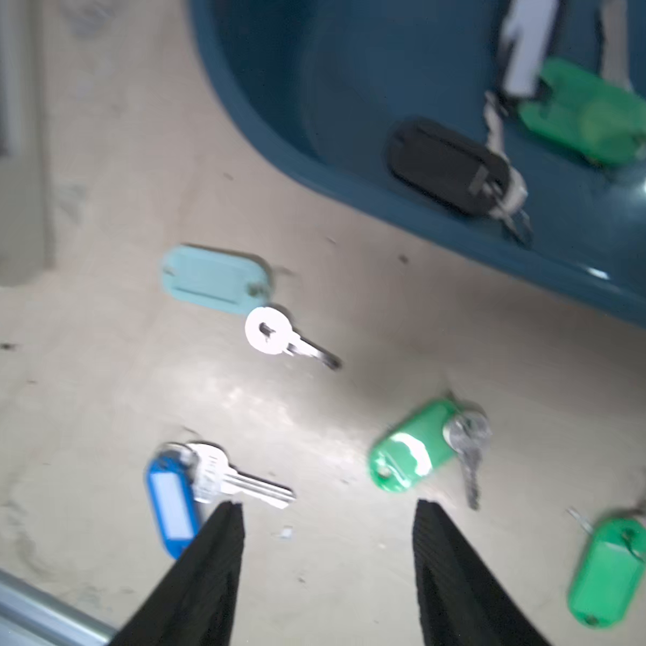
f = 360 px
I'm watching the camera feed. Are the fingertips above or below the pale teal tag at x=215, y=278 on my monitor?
below
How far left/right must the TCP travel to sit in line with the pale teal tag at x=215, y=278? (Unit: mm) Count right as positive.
-50
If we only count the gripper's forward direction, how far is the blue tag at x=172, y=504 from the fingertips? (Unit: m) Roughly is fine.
0.05
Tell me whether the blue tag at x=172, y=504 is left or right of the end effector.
left
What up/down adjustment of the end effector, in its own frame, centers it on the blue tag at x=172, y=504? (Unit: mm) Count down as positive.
56
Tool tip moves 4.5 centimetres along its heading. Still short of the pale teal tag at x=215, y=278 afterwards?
yes
